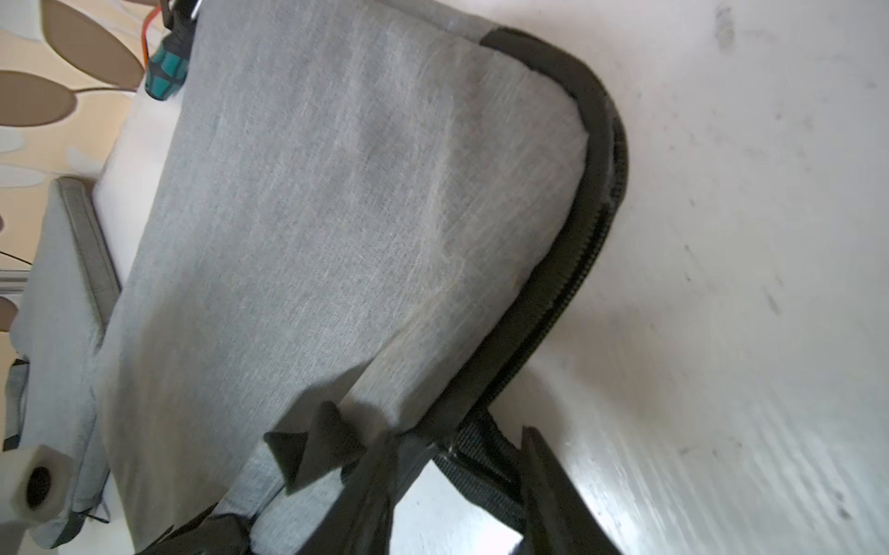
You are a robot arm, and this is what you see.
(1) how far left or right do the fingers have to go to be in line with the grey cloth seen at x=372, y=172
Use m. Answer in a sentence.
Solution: The side-to-side move that centers the gripper on the grey cloth seen at x=372, y=172 is 0.032 m to the left.
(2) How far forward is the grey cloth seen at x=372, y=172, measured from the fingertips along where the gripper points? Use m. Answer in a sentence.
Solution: The remaining forward travel before the fingers are even with the grey cloth seen at x=372, y=172 is 0.075 m.
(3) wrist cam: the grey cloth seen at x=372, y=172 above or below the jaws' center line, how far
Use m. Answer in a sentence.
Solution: In the gripper frame, the grey cloth seen at x=372, y=172's up/down displacement from the approach line is 0.065 m up.
